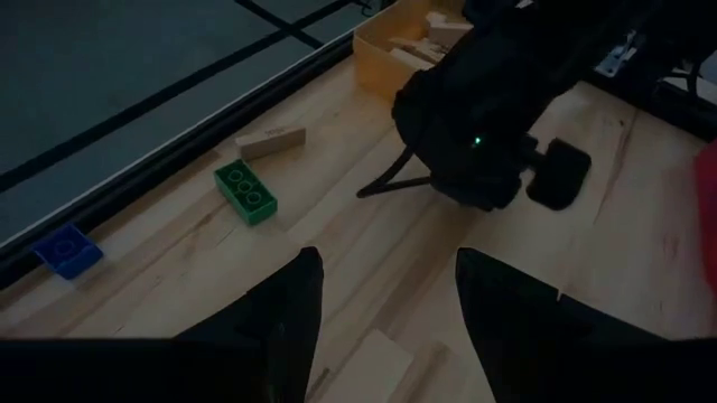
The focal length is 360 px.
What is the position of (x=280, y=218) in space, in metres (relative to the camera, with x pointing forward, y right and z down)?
(0.359, -0.079, 0.014)

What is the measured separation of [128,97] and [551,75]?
174.7cm

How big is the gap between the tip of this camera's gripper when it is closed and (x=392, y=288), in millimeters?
233

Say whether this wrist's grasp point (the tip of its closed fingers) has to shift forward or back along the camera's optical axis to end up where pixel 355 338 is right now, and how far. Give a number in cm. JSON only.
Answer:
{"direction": "forward", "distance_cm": 19.6}

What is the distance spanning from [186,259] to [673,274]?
502mm

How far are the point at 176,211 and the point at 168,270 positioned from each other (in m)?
0.06

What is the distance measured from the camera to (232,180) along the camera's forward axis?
34.7cm

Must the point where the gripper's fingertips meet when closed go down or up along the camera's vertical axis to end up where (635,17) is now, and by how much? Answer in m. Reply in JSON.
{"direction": "up", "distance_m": 0.115}

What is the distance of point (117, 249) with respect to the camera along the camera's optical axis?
317mm

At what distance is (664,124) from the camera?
1.785 feet

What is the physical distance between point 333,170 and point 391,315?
0.17 m

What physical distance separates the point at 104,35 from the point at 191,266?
1.95m

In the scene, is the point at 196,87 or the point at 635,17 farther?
the point at 196,87

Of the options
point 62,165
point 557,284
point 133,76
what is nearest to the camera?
point 557,284

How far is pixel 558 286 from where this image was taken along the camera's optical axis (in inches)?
14.27

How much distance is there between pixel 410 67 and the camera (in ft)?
1.41

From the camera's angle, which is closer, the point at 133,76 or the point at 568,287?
the point at 568,287

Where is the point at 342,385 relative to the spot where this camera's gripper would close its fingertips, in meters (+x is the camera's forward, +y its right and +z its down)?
(0.174, -0.025, 0.123)

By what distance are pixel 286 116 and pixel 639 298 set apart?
0.43 metres

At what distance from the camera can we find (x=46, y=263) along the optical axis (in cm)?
28.1

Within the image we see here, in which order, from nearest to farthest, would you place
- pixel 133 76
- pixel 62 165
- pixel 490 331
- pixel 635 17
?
pixel 490 331, pixel 635 17, pixel 62 165, pixel 133 76

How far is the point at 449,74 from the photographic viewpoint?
0.21 metres

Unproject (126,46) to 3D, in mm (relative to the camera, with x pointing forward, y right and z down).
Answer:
(1688, -1105, -746)

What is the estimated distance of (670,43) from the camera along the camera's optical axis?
49.2 centimetres

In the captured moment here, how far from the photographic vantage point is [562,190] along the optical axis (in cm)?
31.6

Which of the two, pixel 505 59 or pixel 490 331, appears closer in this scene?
pixel 490 331

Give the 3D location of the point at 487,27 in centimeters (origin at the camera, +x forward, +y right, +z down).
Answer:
(21.3, 7.5, -10.5)
